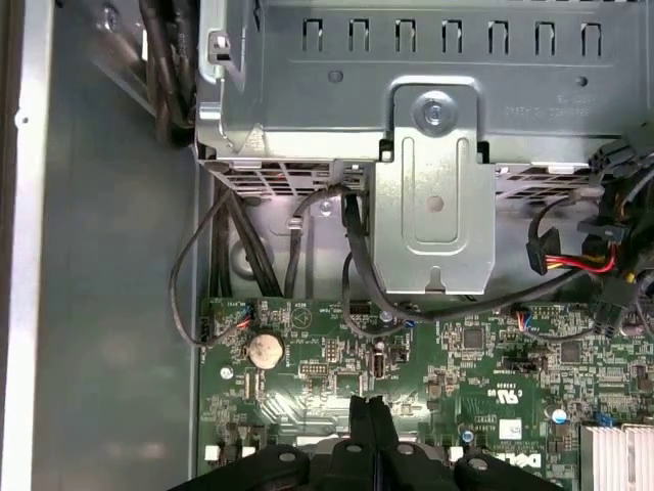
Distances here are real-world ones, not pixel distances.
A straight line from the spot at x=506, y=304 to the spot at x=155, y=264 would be 189 millimeters long.
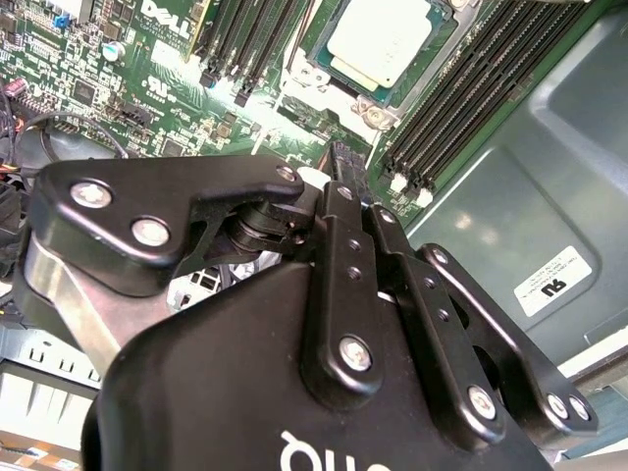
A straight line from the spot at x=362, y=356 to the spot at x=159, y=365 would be 34 millimeters long.
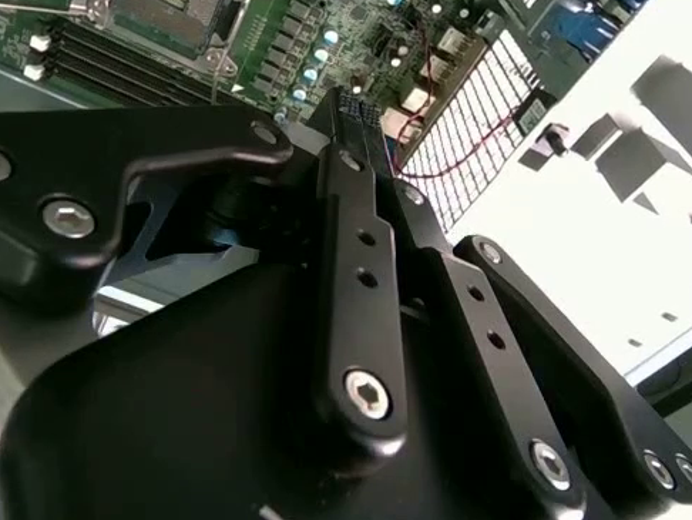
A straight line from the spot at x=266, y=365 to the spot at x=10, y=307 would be 34 millimeters long.
